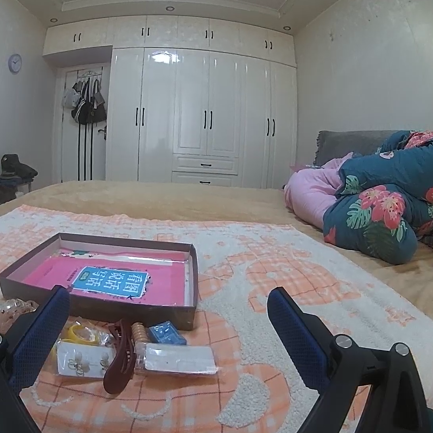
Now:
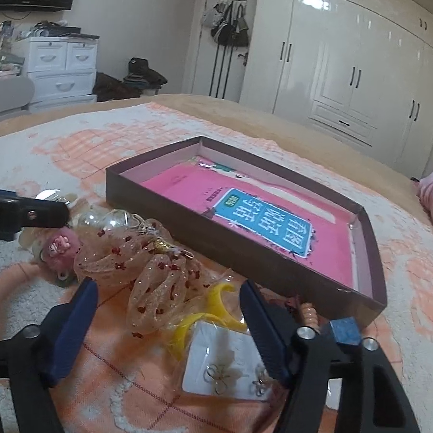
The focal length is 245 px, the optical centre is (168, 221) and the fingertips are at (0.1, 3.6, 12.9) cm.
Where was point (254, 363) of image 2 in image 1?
[97, 357]
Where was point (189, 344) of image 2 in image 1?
[56, 353]
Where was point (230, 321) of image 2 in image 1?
[79, 340]
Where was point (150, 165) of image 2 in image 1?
[26, 265]
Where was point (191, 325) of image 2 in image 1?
[56, 345]
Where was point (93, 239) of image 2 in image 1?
out of view
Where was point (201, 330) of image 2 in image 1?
[61, 345]
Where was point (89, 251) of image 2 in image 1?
out of view
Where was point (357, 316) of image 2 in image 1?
[176, 319]
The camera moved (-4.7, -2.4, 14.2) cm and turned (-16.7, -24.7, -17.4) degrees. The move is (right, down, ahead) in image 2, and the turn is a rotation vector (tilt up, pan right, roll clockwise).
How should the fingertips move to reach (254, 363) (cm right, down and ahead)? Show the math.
In image 1: (97, 357)
Lens distortion: significant, but it mostly cancels in the depth
Without the rotation = (97, 357) rotated by (16.7, 24.7, 17.4) degrees = (183, 262)
Parallax in y = 262 - 363 = -101 px
Pixels from centre = 262 - 221 = 41 px
Depth = (focal length · move down - pixels from centre · move ahead) / parallax = (245 · (-2.4) - 41 · 14.2) / (-101) = (-588 - 582.2) / (-101) = -1170.2 / (-101) = 11.6 cm
Right of the camera ≈ 4.9 cm
Down from the camera ≈ 8.1 cm
From the fingertips = (right, down, depth) - fingertips = (4.9, 8.1, 11.6) - (0.1, 3.6, 12.9) = (4.8, 4.5, -1.3) cm
Would closing now pinch that exact spot? no
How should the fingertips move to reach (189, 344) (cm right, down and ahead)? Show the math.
In image 1: (56, 353)
Lens distortion: too large to triangulate
Depth by eye ≈ 11.5 cm
Right of the camera ≈ 1.1 cm
Down from the camera ≈ 6.4 cm
From the fingertips = (right, down, depth) - fingertips = (1.1, 6.4, 11.5) - (0.1, 3.6, 12.9) = (1.0, 2.8, -1.4) cm
Would closing now pinch that exact spot? no
